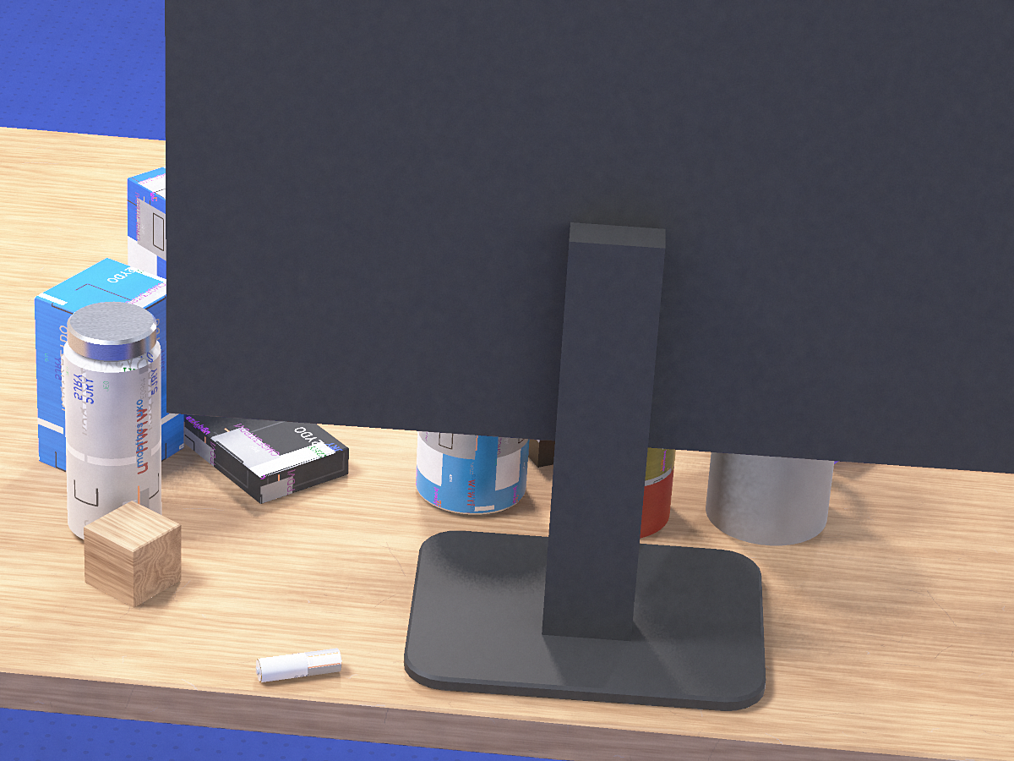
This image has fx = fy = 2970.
The spot at pixel (158, 477) lies at roughly 190 cm from the camera.
The camera sees the battery at (298, 665) at a depth of 178 cm.
The jar at (111, 411) lies at roughly 185 cm from the camera.
The camera is separated from the box at (267, 453) by 197 cm.
By my estimate, the cube at (132, 554) is 182 cm from the camera.
Measured from the camera, the spot at pixel (705, 440) is 178 cm away.
The spot at pixel (155, 243) lies at roughly 201 cm from the camera.
